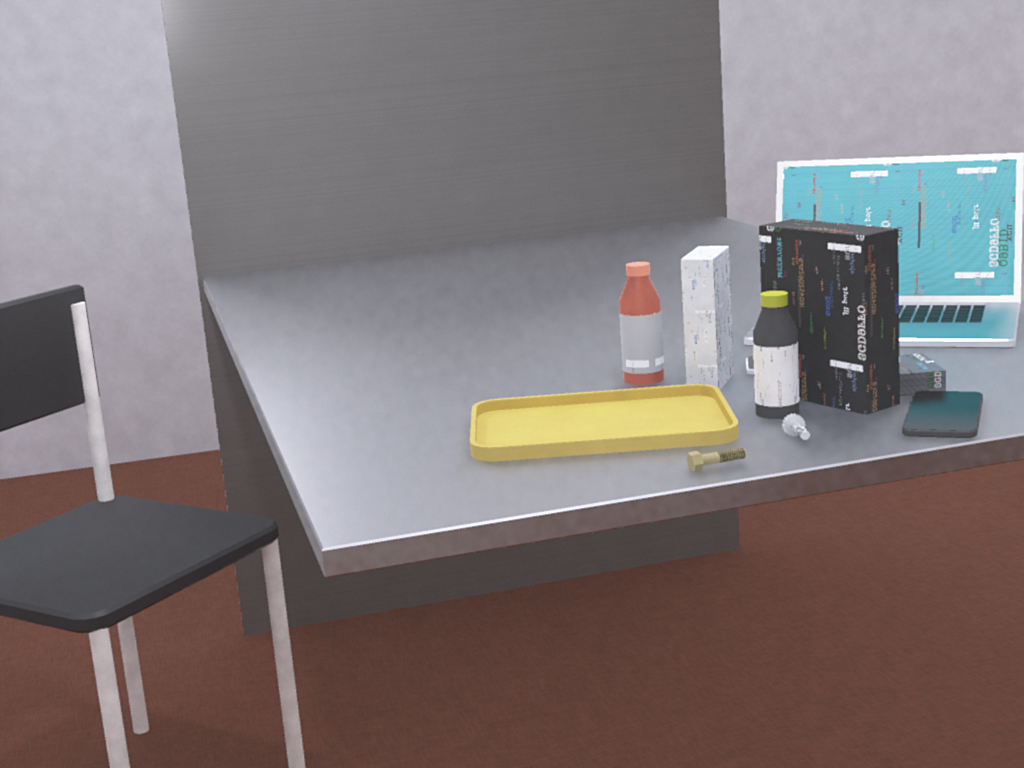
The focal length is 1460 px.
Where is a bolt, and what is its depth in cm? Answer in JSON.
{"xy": [713, 458], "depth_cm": 150.3}
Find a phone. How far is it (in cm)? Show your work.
Location: (943, 414)
Endpoints: (906, 414), (980, 414)
Size in pixels = 980 - 906 = 74 px
True size ≈ 7.8 cm
Depth = focal length · true size / size in pixels = 1460 · 7.8 / 74 = 153.9 cm
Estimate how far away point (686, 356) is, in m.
1.80
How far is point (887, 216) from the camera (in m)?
2.18
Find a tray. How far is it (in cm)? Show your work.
Location: (601, 422)
Endpoints: (471, 432), (732, 412)
Size in pixels = √((732 - 471)² + (432 - 412)²) = 262 px
True size ≈ 30.2 cm
Depth = focal length · true size / size in pixels = 1460 · 30.2 / 262 = 168.3 cm
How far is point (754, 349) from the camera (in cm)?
166.4
